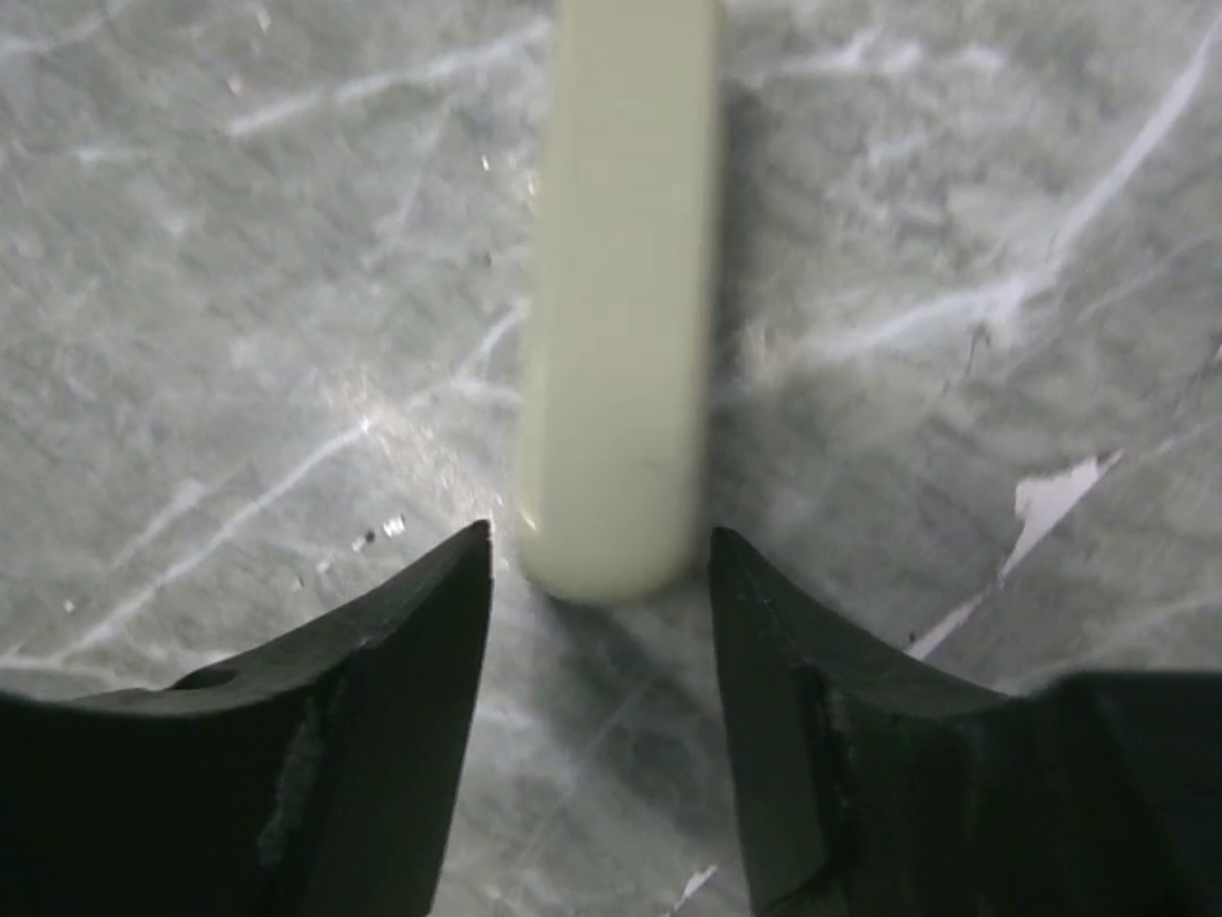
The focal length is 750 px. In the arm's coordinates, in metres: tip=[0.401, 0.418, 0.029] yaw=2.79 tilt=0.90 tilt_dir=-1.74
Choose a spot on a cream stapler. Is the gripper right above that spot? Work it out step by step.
Cream stapler: pixel (621, 287)
Going straight down, the gripper lands at: (612, 542)
Error right in the image ≈ 0.013 m
Error up in the image ≈ 0.043 m
Image right, in the arm's axes = (cos(yaw), sin(yaw)) = (cos(2.79), sin(2.79)) = (-0.939, 0.344)
Image up, in the arm's axes = (-sin(yaw), cos(yaw)) = (-0.344, -0.939)
Move = error right × image right + error up × image up = 0.013 × (-0.939, 0.344) + 0.043 × (-0.344, -0.939) = (-0.027, -0.036) m
New position = tip + move = (0.401, 0.418) + (-0.027, -0.036) = (0.374, 0.382) m
Length of the move = √((-0.027)² + (-0.036)²) = 0.045 m
Lined up (within 0.02 m)? 0.045 ≥ 0.02, so no
